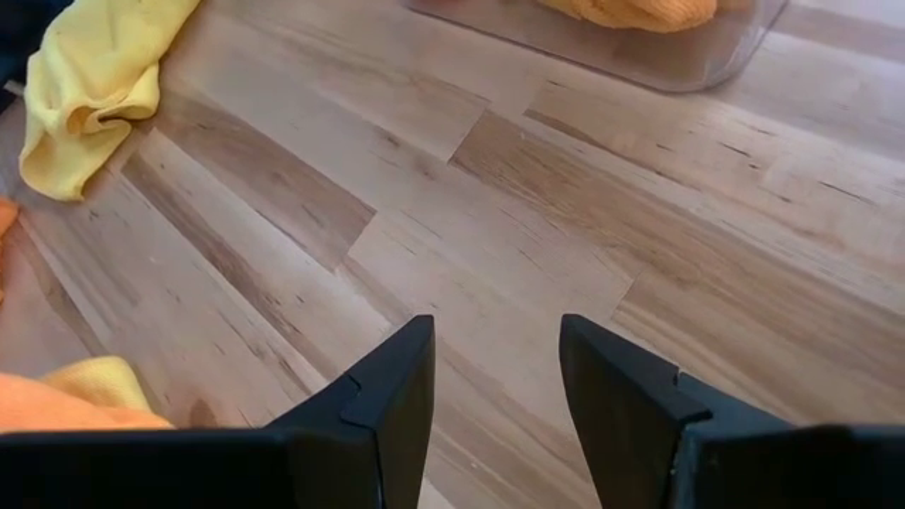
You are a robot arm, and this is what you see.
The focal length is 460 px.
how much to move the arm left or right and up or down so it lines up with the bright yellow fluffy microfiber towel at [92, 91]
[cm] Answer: left: 30.1 cm and up: 5.2 cm
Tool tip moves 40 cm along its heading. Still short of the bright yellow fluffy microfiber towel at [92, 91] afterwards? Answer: nope
